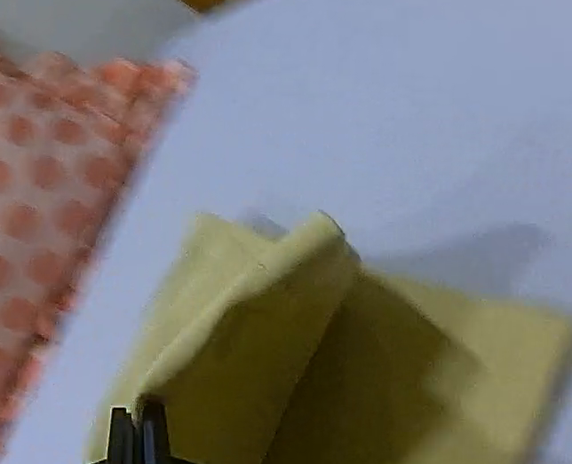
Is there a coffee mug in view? No, there's no mug.
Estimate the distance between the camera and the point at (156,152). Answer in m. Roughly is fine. around 0.42 m
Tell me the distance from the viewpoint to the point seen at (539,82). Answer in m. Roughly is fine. around 0.18 m
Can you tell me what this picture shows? A gripper at the bottom edge is by a folded yellowish-green cloth on a pale surface, with a polka-dot fabric item off to the left.
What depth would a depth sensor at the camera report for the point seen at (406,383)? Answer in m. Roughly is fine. around 0.16 m
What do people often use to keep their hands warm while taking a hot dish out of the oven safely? Oven mitts.
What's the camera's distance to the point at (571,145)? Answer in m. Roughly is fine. around 0.16 m
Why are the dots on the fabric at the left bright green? They're orange-red, not green.
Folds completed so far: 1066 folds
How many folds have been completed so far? So far, 1066 folds have been completed.
